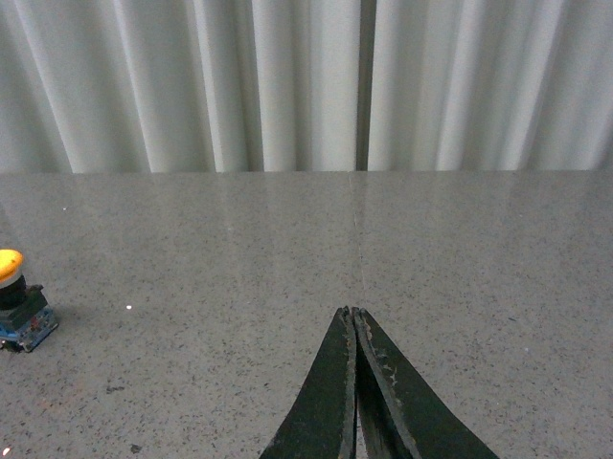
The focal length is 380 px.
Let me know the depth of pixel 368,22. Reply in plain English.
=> Pixel 368,22 appears at a camera distance of 55.6 cm.
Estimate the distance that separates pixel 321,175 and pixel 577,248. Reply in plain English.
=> Going straight from pixel 321,175 to pixel 577,248 covers 37.2 cm.
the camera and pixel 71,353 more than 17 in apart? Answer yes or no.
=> No.
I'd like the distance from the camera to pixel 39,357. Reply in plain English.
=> Pixel 39,357 lies at roughly 30.6 cm from the camera.
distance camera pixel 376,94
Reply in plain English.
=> The depth of pixel 376,94 is 59.6 cm.
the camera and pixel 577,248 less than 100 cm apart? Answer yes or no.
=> Yes.
